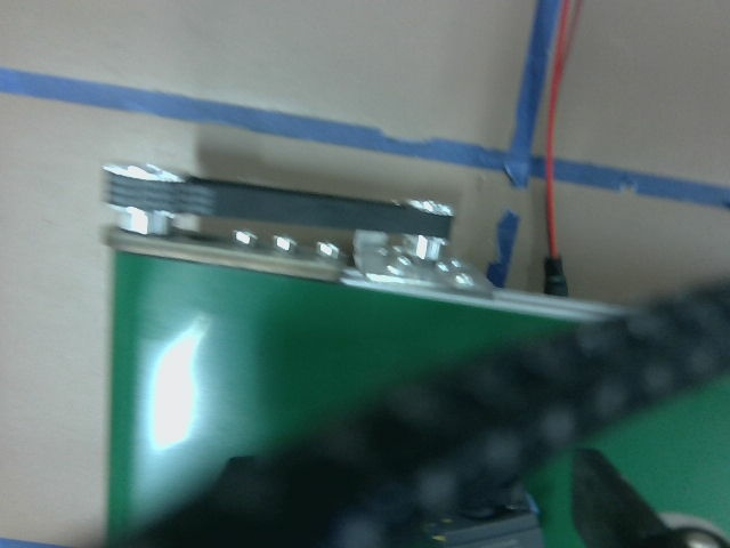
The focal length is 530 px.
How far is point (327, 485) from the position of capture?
0.487 feet

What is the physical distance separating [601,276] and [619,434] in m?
0.088

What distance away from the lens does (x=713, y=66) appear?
0.233 metres

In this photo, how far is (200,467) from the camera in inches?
7.61

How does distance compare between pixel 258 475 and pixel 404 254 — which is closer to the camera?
pixel 258 475

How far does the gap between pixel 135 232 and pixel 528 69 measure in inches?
6.87

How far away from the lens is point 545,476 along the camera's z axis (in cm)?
19.4

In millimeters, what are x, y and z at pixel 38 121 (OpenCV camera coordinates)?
(-145, -68, 231)

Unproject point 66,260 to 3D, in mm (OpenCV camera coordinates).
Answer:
(-141, -7, 247)

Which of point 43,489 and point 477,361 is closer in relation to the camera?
point 477,361

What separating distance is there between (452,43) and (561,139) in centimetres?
6.5

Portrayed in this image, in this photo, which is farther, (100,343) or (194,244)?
(100,343)

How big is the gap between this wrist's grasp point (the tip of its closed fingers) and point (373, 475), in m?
0.014

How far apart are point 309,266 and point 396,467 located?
70mm

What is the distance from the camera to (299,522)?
0.461 ft

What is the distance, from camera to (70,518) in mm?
281

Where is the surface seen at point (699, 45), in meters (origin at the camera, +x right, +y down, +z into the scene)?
(0.145, -0.101, 0.231)

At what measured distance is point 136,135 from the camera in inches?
9.19

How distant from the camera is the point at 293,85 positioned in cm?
23.0

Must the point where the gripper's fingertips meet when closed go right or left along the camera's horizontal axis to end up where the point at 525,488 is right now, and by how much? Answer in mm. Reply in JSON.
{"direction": "right", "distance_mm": 45}

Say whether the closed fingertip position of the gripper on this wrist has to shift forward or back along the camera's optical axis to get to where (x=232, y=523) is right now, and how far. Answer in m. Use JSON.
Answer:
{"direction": "back", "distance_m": 0.037}

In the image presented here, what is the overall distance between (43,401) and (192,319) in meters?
0.141

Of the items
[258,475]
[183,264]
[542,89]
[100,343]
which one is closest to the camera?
[258,475]

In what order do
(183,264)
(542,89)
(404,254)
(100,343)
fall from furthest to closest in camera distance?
(100,343)
(542,89)
(404,254)
(183,264)

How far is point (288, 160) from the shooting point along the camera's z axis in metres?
0.238

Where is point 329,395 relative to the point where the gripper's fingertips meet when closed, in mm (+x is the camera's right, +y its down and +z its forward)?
(-26, -15, 28)

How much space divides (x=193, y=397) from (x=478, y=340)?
0.102 metres
